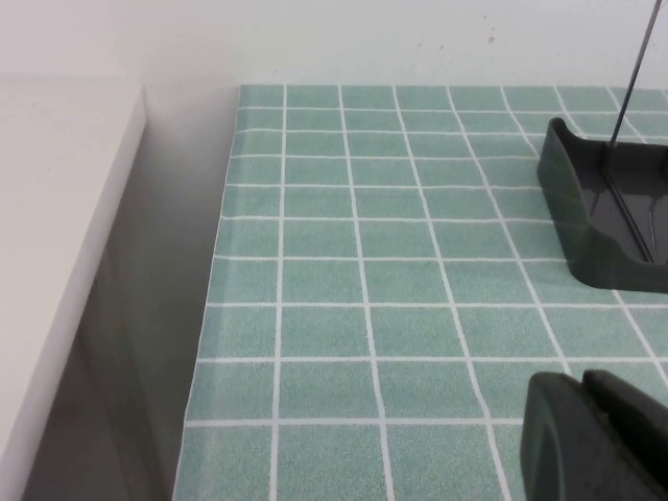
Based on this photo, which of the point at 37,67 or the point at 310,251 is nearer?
the point at 310,251

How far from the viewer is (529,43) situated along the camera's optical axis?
59.2 centimetres

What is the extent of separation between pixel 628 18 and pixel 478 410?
0.449 m

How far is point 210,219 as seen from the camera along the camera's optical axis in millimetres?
690

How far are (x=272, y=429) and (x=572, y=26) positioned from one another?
481 millimetres

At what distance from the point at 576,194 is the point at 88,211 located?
0.328 metres

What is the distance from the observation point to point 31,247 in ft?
1.311

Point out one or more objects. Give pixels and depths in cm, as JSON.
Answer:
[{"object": "pale ledge", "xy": [51, 262], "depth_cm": 39.0}]

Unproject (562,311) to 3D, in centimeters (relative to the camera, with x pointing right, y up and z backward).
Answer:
(13.5, -3.1, -36.9)

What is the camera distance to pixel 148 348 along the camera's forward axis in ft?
2.648

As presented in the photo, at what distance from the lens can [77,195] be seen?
1.466 ft

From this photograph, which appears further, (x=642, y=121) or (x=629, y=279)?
(x=642, y=121)

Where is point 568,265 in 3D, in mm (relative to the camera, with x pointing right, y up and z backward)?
(151, -4, -402)

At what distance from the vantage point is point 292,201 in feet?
1.477

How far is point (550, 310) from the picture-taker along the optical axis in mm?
370

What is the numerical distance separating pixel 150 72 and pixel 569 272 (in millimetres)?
411

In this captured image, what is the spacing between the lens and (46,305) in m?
0.360

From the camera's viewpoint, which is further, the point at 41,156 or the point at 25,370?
the point at 41,156
